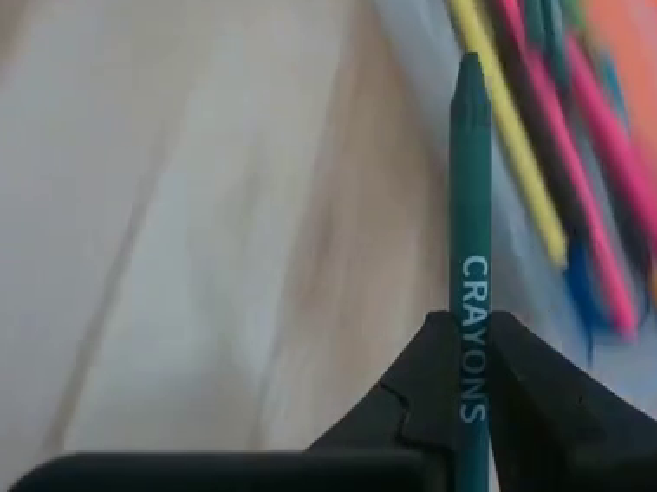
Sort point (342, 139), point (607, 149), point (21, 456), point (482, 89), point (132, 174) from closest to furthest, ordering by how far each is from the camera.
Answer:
1. point (482, 89)
2. point (21, 456)
3. point (132, 174)
4. point (342, 139)
5. point (607, 149)

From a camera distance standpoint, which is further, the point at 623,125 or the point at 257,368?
the point at 623,125

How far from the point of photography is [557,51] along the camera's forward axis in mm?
227

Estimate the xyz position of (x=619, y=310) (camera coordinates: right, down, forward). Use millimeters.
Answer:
(113, 25, 206)

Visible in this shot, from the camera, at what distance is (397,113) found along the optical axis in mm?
209

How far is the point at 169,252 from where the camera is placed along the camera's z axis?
0.533 feet

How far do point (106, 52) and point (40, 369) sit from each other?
8.8cm

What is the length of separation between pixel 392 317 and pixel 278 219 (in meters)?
0.049

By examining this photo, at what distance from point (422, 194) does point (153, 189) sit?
0.300ft

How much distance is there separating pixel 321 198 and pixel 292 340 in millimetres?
47

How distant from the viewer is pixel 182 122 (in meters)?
0.173

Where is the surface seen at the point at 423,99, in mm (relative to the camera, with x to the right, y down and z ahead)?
(36, -55, 208)

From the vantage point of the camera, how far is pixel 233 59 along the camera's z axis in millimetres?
186

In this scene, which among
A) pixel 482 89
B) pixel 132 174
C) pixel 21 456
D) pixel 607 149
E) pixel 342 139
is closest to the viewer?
pixel 482 89

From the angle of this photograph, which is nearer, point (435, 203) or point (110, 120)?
point (110, 120)

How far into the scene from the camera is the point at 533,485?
0.066m

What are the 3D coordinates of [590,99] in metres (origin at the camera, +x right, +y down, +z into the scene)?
(0.110, -0.062, 0.225)

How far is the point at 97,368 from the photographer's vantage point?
14.8 cm

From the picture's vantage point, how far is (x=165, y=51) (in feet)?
0.580

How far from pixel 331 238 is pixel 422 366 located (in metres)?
0.107

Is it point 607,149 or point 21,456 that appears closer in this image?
point 21,456

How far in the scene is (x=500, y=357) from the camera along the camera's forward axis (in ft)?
0.270

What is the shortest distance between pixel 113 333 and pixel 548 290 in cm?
12.8
